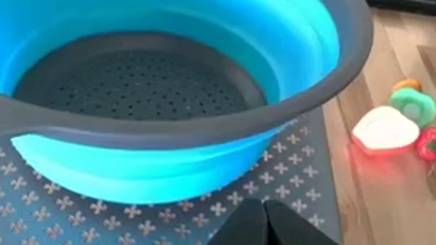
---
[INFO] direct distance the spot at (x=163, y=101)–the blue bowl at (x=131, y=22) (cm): 7
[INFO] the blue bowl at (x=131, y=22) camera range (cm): 31
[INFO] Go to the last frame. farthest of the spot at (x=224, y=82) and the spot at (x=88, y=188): spot at (x=224, y=82)
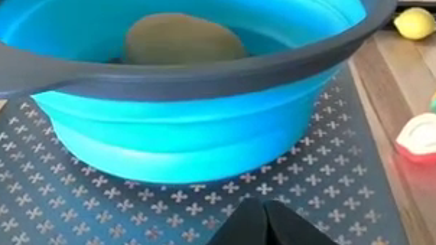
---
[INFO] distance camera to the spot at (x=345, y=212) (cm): 22
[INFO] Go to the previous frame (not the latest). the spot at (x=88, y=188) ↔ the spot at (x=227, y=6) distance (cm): 15
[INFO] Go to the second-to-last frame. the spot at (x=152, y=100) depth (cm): 27
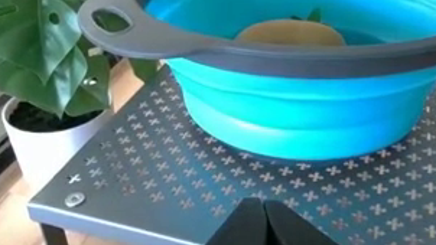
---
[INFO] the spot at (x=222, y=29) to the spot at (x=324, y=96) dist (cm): 15
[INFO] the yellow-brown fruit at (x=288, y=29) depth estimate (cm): 27
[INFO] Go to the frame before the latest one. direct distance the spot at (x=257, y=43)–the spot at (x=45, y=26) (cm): 13
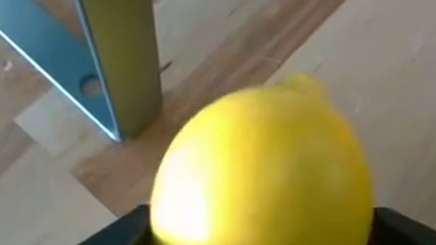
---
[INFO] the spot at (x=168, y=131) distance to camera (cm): 13
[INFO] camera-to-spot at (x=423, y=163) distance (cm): 13
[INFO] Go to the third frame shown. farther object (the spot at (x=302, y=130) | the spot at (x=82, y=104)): spot at (x=82, y=104)
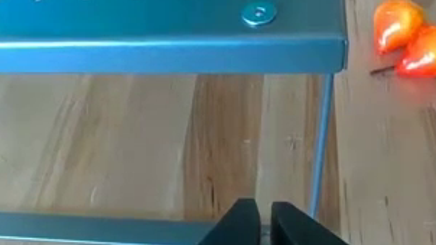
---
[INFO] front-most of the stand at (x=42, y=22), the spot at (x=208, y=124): stand at (x=42, y=22)
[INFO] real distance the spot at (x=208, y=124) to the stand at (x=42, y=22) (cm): 16
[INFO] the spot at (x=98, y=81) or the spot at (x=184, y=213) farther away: spot at (x=98, y=81)
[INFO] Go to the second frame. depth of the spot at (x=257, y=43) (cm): 31
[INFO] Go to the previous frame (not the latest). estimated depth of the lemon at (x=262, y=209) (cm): 8
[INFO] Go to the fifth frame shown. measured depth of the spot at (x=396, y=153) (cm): 26
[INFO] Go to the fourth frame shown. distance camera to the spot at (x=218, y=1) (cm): 15
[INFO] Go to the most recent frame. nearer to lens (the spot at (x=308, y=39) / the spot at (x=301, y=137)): spot at (x=308, y=39)
